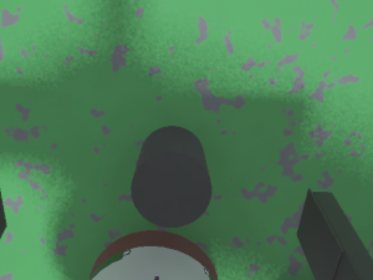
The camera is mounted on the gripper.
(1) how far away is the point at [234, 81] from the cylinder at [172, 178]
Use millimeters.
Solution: Around 57 mm.
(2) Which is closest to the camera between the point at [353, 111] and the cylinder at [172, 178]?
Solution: The cylinder at [172, 178].
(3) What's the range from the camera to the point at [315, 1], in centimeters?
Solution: Around 16.7 cm.
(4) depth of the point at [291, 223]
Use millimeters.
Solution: Around 195 mm.
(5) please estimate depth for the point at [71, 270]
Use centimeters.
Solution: Around 19.9 cm.
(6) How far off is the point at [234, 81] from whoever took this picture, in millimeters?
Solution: Around 176 mm.
